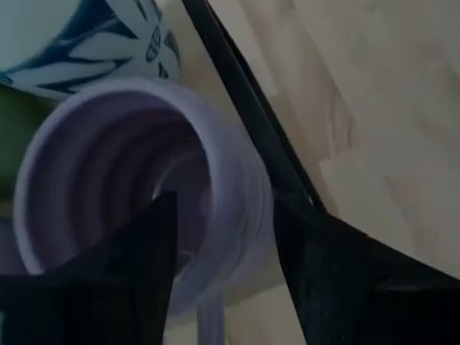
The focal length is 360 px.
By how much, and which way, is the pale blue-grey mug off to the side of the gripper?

left by 6.5 cm

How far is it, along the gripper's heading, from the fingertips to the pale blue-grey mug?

4.8 cm

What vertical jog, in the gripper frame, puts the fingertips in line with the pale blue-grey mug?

up by 5.4 cm

